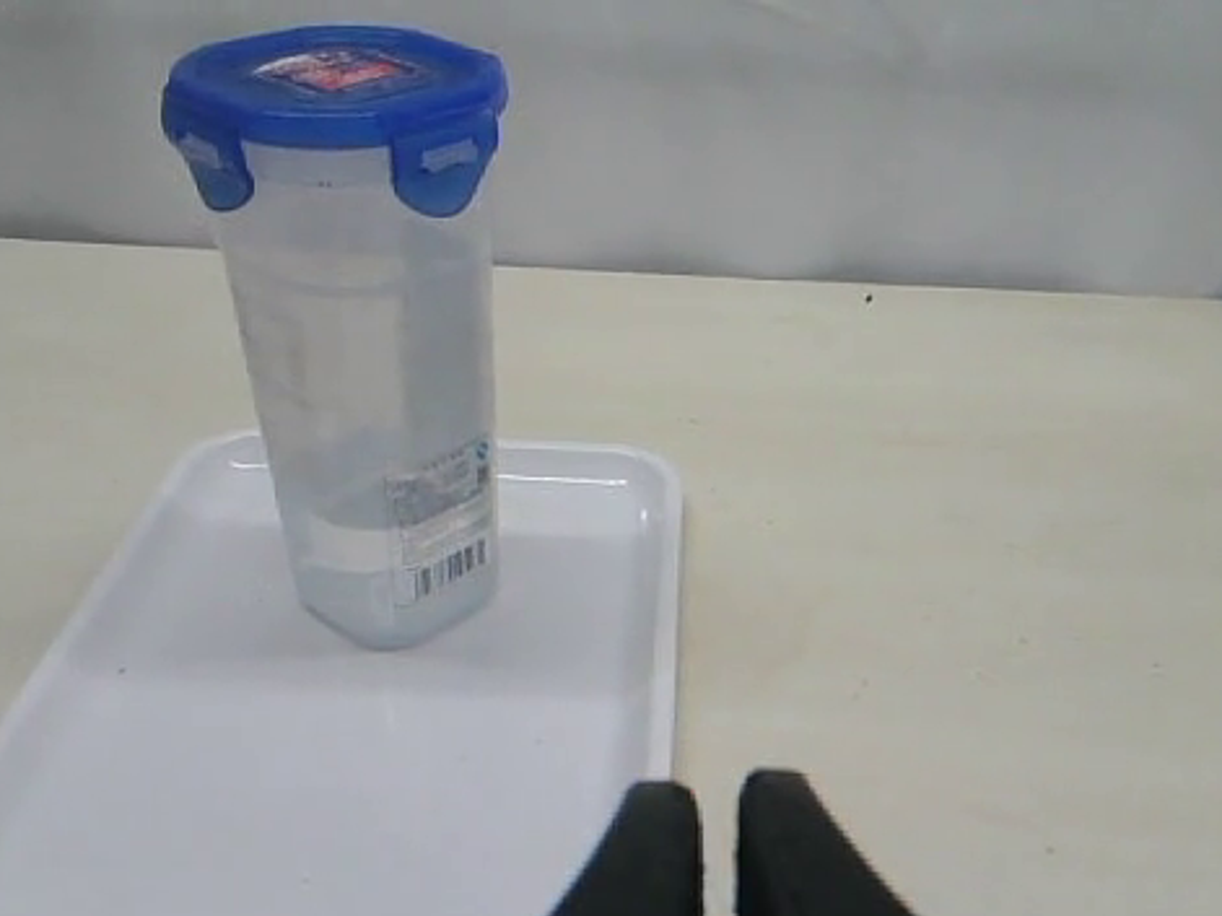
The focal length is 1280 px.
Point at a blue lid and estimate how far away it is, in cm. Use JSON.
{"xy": [330, 94], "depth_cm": 32.3}
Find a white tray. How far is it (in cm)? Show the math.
Location: (125, 829)
Edge pixels: (9, 712), (675, 739)
Span in pixels = sqrt((675 - 9)^2 + (739 - 712)^2) = 667 px
Actual span ≈ 20.2 cm
Depth = focal length * actual span / span in pixels = 1280 * 20.2 / 667 = 38.8 cm
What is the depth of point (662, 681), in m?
0.416
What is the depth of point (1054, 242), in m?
0.702
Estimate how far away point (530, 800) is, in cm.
38.1
